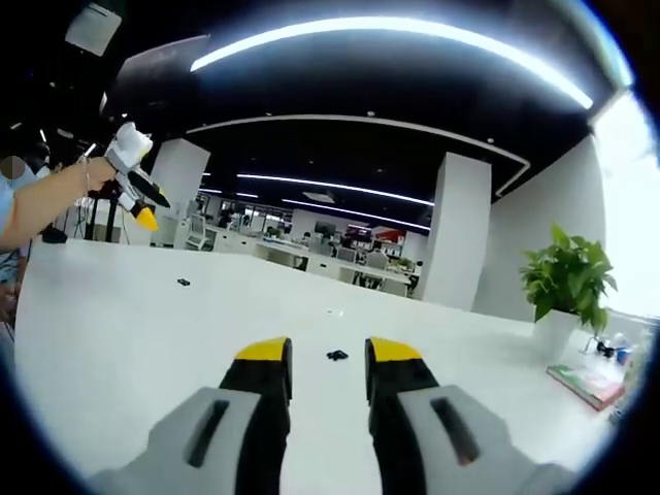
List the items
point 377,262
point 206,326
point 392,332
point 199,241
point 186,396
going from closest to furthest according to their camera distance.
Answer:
point 186,396 < point 206,326 < point 392,332 < point 199,241 < point 377,262

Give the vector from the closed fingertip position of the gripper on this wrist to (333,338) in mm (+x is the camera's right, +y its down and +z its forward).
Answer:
(-5, 108, 229)

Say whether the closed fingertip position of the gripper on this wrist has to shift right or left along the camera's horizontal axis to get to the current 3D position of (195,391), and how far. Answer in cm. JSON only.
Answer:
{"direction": "left", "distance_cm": 13.4}

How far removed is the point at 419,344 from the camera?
1.282 feet

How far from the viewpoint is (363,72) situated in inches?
64.96

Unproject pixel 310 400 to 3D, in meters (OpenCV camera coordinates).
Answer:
(-0.019, 0.156, 0.178)

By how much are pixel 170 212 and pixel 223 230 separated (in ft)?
6.16

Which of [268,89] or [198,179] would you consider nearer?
[268,89]

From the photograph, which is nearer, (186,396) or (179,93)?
(186,396)

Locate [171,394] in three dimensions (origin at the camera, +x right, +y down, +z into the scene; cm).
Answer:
(-13.7, 12.9, 11.6)

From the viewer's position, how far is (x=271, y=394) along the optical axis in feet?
0.20

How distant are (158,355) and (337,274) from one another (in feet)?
7.73

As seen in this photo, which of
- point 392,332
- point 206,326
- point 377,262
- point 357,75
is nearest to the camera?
point 206,326

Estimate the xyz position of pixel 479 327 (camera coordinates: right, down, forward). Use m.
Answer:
(0.523, 0.286, 0.591)

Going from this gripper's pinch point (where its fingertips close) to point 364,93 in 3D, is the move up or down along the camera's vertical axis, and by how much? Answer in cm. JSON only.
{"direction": "up", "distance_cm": 175.8}

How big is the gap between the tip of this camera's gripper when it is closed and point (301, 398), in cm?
11.9

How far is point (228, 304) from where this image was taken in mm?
384

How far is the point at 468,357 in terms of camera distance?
1.099 feet

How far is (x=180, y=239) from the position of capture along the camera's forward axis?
125.69 inches

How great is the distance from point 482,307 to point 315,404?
351.1cm

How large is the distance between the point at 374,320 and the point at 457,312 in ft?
1.72

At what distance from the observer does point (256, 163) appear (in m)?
4.58

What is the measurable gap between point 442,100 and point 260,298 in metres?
2.42

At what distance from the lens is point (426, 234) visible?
13.722 ft

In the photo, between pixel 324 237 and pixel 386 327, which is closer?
pixel 386 327

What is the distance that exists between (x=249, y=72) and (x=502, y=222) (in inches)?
165.11

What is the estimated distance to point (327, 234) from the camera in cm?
440.8
